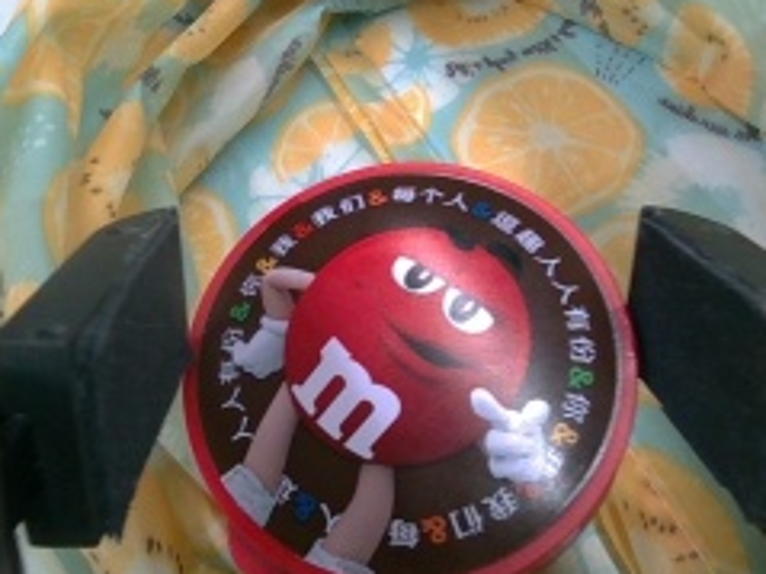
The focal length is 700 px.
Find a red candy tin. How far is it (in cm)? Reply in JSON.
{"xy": [411, 386], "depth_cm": 9.2}
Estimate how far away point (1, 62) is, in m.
0.123
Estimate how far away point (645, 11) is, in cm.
19.6
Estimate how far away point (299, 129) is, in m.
0.213
